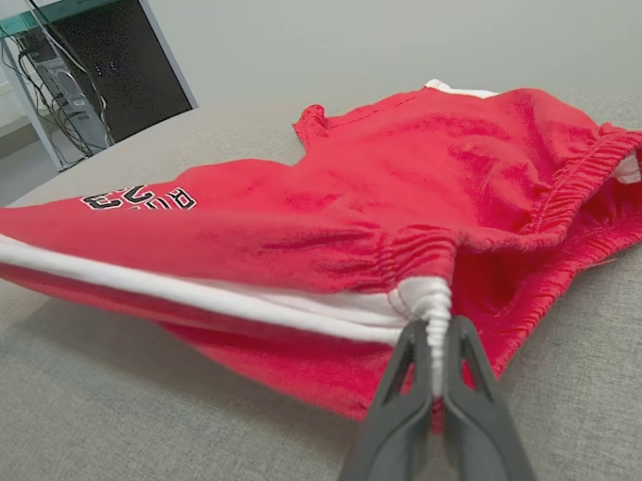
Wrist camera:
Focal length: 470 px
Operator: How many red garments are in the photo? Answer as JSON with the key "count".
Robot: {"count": 1}
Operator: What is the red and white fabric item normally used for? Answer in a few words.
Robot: Wearing as clothing
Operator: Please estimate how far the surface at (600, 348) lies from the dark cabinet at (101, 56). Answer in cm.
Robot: Around 191.1 cm.
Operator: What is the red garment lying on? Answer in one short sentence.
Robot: The red garment is lying on a grey surface.
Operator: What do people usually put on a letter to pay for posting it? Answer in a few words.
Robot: A postage stamp
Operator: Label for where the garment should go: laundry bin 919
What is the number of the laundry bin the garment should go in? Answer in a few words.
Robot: Bin 919
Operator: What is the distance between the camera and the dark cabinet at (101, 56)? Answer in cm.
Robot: Around 177.0 cm.
